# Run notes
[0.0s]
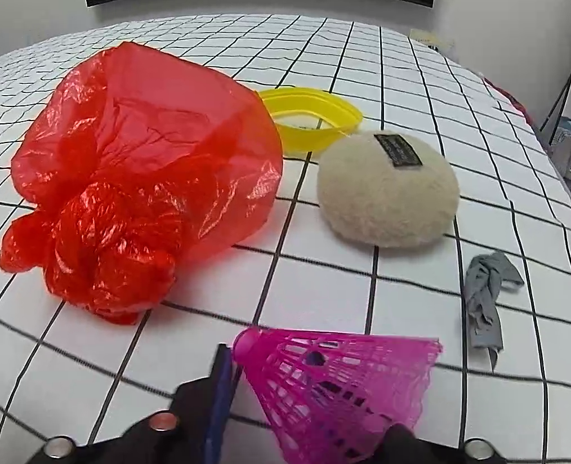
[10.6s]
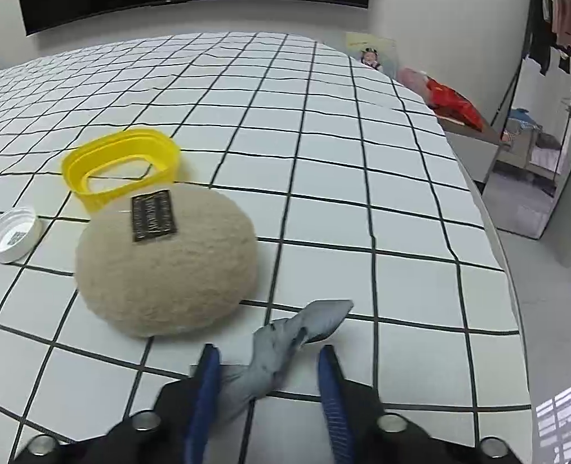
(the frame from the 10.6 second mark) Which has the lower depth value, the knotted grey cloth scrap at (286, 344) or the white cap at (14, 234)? knotted grey cloth scrap
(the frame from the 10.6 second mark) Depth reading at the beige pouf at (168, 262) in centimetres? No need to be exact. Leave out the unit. 11
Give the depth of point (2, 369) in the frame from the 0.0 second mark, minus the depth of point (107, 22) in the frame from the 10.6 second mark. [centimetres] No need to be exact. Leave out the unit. -99
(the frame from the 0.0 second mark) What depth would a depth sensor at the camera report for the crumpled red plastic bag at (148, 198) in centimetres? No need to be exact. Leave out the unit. 13
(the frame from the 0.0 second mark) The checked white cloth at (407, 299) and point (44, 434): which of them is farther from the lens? checked white cloth at (407, 299)
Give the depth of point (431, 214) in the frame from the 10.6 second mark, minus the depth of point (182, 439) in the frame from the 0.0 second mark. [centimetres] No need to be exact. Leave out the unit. 13
